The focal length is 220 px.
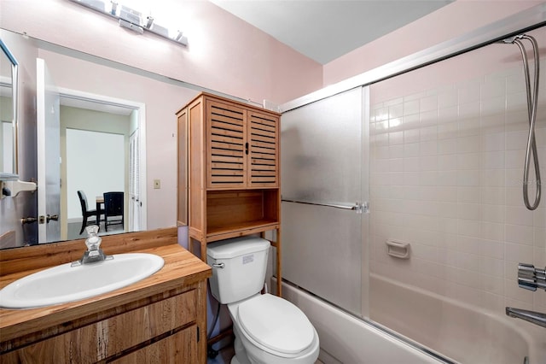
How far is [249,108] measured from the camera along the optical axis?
1433mm

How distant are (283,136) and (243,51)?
74 cm

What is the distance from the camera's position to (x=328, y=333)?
150 centimetres

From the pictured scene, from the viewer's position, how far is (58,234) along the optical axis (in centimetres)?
105

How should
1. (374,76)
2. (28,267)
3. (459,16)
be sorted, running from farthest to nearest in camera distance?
(459,16) > (374,76) > (28,267)

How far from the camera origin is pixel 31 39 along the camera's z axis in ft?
3.36

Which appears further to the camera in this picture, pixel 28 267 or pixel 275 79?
pixel 275 79

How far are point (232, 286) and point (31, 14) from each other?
1676mm

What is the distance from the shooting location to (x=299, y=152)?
1.78 meters

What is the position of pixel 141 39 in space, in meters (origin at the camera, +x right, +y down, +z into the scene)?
(-0.78, -0.84, 1.32)

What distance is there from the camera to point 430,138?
1.76 m

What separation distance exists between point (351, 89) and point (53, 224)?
68.0 inches

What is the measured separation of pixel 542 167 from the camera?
129 cm

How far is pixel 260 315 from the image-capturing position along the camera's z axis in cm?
123

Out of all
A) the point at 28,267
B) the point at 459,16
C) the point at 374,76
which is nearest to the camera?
the point at 28,267

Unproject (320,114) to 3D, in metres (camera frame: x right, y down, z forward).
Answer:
(0.34, -0.48, 1.60)

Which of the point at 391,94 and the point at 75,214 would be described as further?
the point at 391,94

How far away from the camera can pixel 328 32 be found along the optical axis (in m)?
1.94

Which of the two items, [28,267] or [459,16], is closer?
[28,267]

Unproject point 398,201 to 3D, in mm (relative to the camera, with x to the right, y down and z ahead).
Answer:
(1081, 165, 1928)

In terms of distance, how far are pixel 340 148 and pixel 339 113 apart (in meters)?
0.23

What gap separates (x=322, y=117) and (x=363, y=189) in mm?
583

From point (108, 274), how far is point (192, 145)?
2.48 ft
